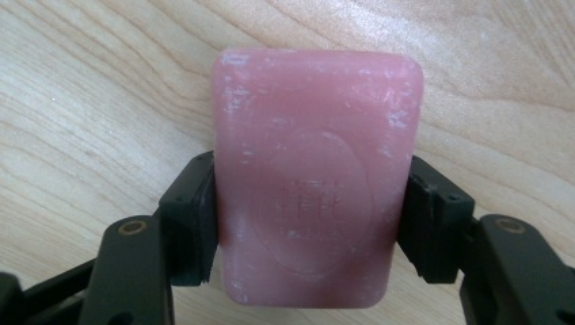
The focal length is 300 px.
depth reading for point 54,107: 0.095 meters.
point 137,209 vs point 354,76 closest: Point 354,76.
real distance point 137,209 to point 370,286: 0.084 meters.
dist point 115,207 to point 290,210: 0.071 meters.
